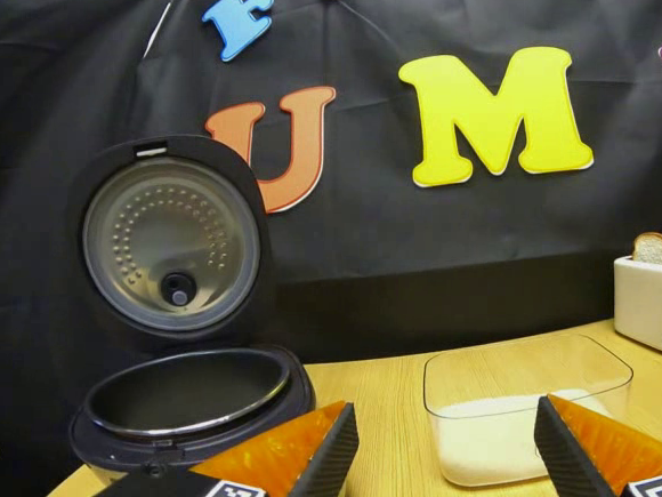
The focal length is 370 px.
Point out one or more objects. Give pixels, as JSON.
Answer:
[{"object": "rice cooker", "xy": [188, 399]}]

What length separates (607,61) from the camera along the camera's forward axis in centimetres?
44.8

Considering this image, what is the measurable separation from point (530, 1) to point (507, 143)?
399mm

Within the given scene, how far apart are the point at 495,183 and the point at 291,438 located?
1.896 ft

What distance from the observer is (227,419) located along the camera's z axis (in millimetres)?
202

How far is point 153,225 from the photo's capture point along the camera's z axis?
1.096 ft

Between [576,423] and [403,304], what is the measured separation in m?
0.55

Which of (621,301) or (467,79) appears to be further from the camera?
(467,79)

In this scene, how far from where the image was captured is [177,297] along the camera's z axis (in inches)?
13.52

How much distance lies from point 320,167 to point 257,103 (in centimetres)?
24.5

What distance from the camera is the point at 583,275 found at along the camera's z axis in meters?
0.52

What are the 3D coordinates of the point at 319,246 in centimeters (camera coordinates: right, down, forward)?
(-2.3, -0.5, 67.7)

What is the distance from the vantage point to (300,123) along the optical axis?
704 mm

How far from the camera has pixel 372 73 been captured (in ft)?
2.14

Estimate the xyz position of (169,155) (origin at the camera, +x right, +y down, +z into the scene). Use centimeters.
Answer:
(-15.7, -9.4, 30.6)

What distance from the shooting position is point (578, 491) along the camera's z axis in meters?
0.06

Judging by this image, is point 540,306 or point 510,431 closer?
point 510,431

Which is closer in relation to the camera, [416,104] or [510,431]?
[510,431]
